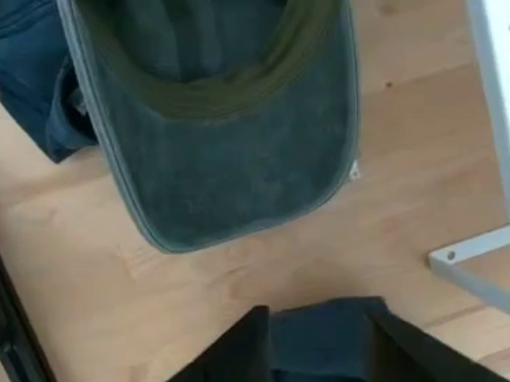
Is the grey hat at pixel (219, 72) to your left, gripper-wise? Yes.
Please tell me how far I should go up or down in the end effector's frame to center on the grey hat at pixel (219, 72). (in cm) 6.0 cm up.
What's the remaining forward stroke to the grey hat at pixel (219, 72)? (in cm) 19.9 cm.
